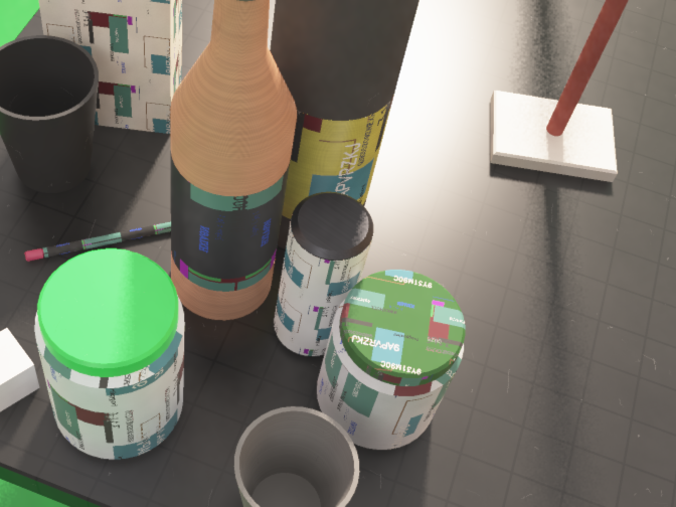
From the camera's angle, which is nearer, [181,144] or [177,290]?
[181,144]

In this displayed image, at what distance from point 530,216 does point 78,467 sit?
410 mm

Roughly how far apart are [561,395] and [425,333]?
0.167 m

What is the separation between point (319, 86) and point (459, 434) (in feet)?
0.867

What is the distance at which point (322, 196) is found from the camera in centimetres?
62.6

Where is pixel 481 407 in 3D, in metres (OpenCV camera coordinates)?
(0.103, 0.111, 0.709)

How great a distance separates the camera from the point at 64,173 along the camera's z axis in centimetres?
74.3

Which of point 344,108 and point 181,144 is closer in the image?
point 181,144

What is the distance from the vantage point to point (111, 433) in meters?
0.607

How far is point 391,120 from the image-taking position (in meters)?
0.854

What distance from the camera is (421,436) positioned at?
2.262 ft

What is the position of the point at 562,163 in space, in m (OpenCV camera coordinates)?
(0.189, -0.076, 0.834)

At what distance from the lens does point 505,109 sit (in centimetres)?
85.9

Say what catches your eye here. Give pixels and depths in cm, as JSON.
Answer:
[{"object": "can", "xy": [320, 268], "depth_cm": 61.4}, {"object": "jar", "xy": [390, 357], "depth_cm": 59.6}, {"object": "pen", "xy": [98, 241], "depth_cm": 73.5}, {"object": "block", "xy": [0, 370], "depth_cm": 63.5}]

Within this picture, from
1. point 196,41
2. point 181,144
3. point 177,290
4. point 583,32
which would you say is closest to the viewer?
point 181,144

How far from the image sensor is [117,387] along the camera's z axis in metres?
0.558

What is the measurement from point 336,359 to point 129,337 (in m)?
0.136

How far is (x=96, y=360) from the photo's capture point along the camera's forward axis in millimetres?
543
